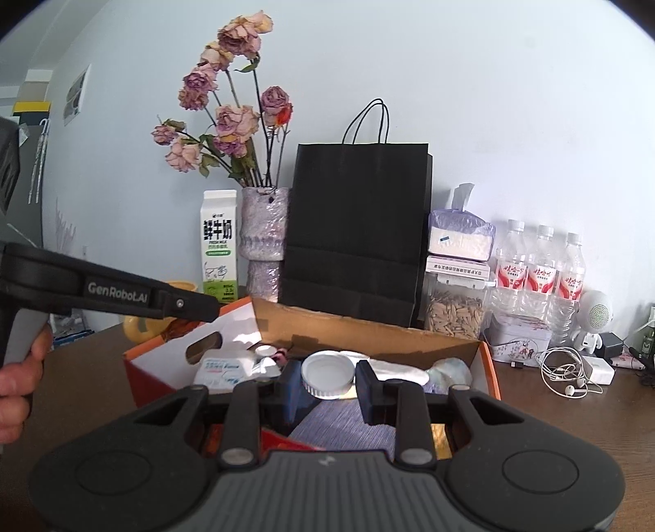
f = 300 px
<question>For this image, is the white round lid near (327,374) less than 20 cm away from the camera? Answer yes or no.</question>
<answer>yes</answer>
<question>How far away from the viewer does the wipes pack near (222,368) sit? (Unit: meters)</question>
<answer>roughly 0.293 m</answer>
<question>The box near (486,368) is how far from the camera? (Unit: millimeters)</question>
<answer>roughly 276 mm</answer>
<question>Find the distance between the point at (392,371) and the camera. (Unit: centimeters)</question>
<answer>roughly 26.3 cm</answer>
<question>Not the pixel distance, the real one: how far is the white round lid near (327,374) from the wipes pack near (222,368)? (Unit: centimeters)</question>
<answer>roughly 18.3 cm</answer>
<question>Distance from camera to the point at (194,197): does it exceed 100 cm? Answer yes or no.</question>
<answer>no</answer>
